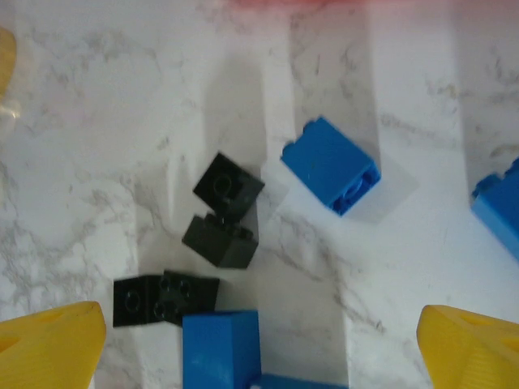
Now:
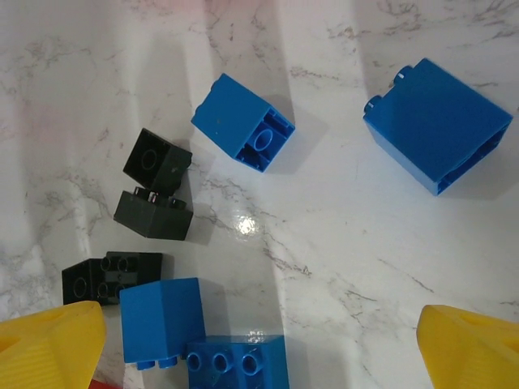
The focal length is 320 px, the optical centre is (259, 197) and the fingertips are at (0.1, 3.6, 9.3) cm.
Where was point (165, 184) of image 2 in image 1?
[235, 212]
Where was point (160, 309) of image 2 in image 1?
[229, 345]
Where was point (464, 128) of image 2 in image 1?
out of view
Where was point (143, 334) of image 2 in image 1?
[207, 366]
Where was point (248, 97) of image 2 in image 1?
[349, 148]
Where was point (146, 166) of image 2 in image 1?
[218, 191]
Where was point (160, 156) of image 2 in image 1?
[236, 184]
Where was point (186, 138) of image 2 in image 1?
[257, 164]
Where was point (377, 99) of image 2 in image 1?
[495, 179]
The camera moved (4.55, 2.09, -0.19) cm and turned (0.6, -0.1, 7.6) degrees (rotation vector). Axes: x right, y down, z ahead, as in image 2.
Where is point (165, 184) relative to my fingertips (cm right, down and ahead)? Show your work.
Match in image 1: (235, 212)
Lens distortion: small
With the camera's turn undone = (235, 212) rotated by (-0.6, 0.1, -7.6) degrees = (238, 218)
Parallax in x = 238 - 165 = 73 px
Pixels from centre = 238 - 259 = -21 px
Depth = (focal length * move right - pixels from centre * move ahead) / parallax = (320 * 4.55 - (-21) * (-0.19)) / 73 = (1456 - 3.99) / 73 = 1452.01 / 73 = 19.9 cm
Right of the camera = (x - centre x) * depth / focal length = (165 - 259) * 19.9 / 320 = -5.8 cm
Down from the camera = (y - centre y) * depth / focal length = (184 - 197) * 19.9 / 320 = -0.8 cm
From the fingertips = (right, down, depth) - fingertips = (-5.8, -0.8, 19.9) - (0.1, 3.6, 9.3) = (-5.9, -4.4, 10.6) cm
Between the fingers? no
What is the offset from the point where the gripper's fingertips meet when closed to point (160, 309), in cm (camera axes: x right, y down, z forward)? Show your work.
Match in image 1: (229, 345)
Lens distortion: small
With the camera's turn undone = (229, 345) rotated by (-0.6, 0.1, -7.6) degrees = (250, 352)
Parallax in x = 250 - 160 = 90 px
Pixels from centre = 250 - 259 = -9 px
Depth = (focal length * move right - pixels from centre * move ahead) / parallax = (320 * 4.55 - (-9) * (-0.19)) / 90 = (1456 - 1.71) / 90 = 1454.29 / 90 = 16.2 cm
Right of the camera = (x - centre x) * depth / focal length = (160 - 259) * 16.2 / 320 = -5.0 cm
Down from the camera = (y - centre y) * depth / focal length = (309 - 197) * 16.2 / 320 = 5.7 cm
From the fingertips = (right, down, depth) - fingertips = (-5.0, 5.7, 16.2) - (0.1, 3.6, 9.3) = (-5.1, 2.1, 6.9) cm
Between the fingers? no
